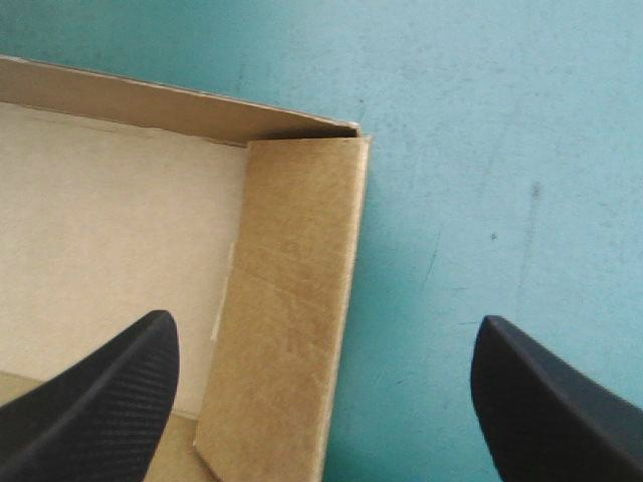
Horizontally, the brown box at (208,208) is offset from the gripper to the left.
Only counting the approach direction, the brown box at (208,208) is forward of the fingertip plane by 197 mm.
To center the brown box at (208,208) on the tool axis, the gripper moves 74 mm to the left and 34 mm down.
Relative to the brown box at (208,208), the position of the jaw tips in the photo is lower.
